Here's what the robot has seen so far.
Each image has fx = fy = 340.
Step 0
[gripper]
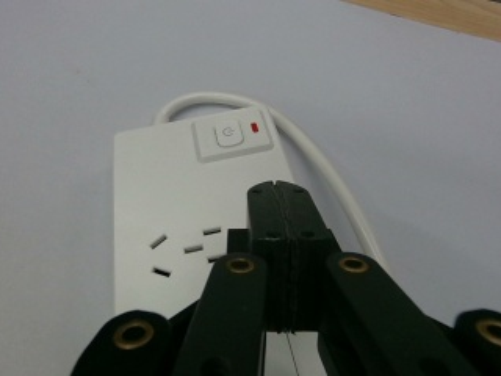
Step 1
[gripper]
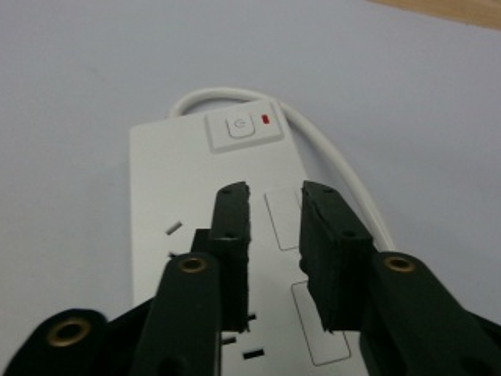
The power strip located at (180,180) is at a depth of 0.165 meters.
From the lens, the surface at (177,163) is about 0.171 meters away.
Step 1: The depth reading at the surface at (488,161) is 0.193 meters.
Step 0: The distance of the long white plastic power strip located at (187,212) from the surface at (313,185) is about 0.074 meters.
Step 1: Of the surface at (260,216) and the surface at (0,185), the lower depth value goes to the surface at (260,216).
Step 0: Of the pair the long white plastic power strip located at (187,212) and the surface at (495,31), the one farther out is the surface at (495,31).
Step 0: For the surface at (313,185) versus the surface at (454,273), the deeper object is the surface at (313,185).
